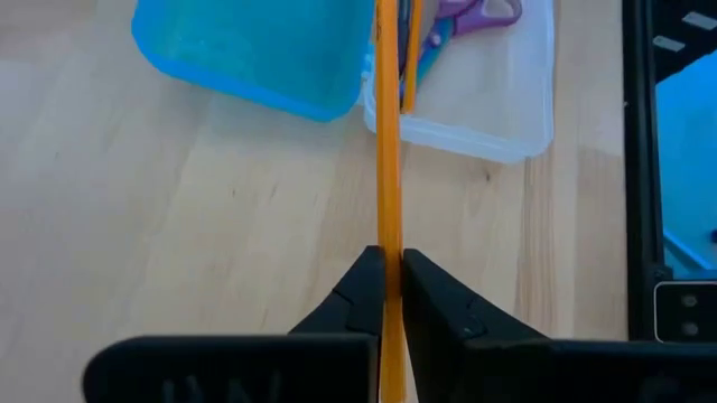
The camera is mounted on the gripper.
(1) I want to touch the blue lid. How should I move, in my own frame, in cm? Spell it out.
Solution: Seven centimetres left, seven centimetres up and nineteen centimetres forward
